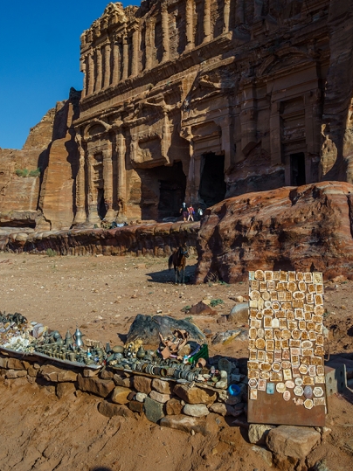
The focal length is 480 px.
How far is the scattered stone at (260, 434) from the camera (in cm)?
449.6
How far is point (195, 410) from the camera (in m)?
5.066
